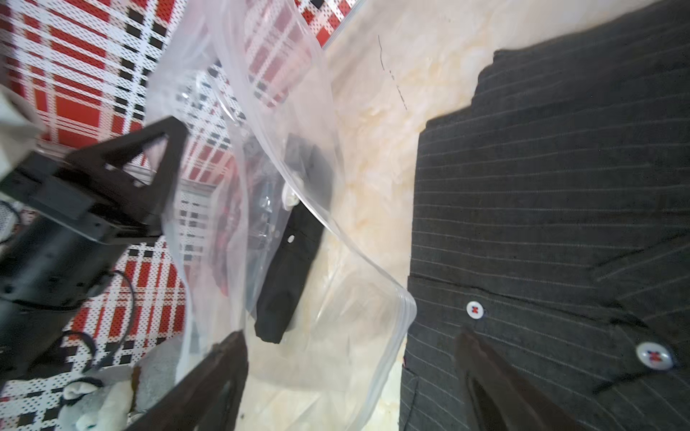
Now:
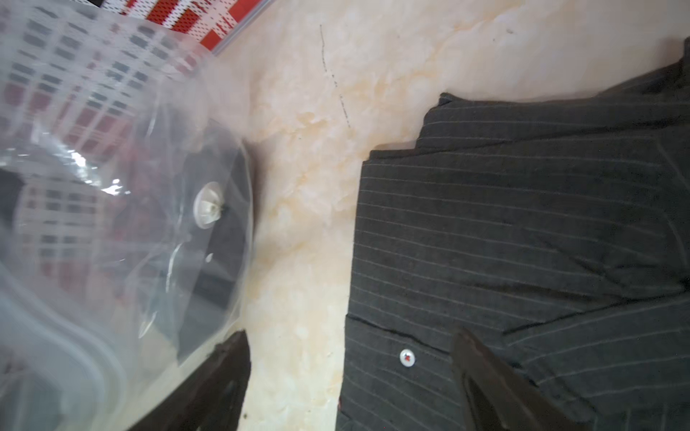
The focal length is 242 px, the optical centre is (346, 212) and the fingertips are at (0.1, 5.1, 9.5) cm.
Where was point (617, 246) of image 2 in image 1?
out of view
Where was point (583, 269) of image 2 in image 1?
[689, 179]
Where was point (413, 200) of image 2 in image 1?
[471, 153]
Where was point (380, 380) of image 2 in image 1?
[446, 334]
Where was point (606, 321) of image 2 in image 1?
out of view
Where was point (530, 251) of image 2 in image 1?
[613, 173]
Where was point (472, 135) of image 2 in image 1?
[530, 75]
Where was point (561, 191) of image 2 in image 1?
[645, 97]
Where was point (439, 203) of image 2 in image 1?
[499, 148]
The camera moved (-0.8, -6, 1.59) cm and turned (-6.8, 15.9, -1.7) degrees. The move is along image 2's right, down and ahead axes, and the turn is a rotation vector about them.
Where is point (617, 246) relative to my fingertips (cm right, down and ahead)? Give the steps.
Match in image 1: out of view, so can't triangulate
Depth by eye ≈ 13.5 cm
Right of the camera = (x - centre x) · depth / focal length = (617 - 346) · 13.5 / 242 = 15.1 cm
Down from the camera = (y - centre y) · depth / focal length = (246 - 212) · 13.5 / 242 = 1.9 cm
From the fingertips = (right, down, depth) - fingertips = (15.1, 1.9, 13.5) - (0.1, 5.1, 9.5) = (15.0, -3.2, 4.0) cm
Between the fingers? no
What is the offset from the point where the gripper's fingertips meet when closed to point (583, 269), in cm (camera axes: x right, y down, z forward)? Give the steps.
Match in image 1: (689, 179)
Lens distortion: small
Corrected for the turn = (689, 179) rotated by (6.8, -15.9, 1.7) degrees = (546, 169)
Disparity in y = 169 - 269 = -100 px
Pixels from centre = 169 - 212 = -43 px
Depth = (focal length · move down - pixels from centre · move ahead) / disparity = (242 · (-6) - (-43) · 1.59) / (-100) = (-1452 - (-68.37)) / (-100) = -1383.63 / (-100) = 13.8 cm
Right of the camera ≈ 13.5 cm
Down from the camera ≈ 3.1 cm
From the fingertips = (right, down, depth) - fingertips = (13.5, 3.1, 13.8) - (0.1, 5.1, 9.5) = (13.4, -2.0, 4.3) cm
Between the fingers? no
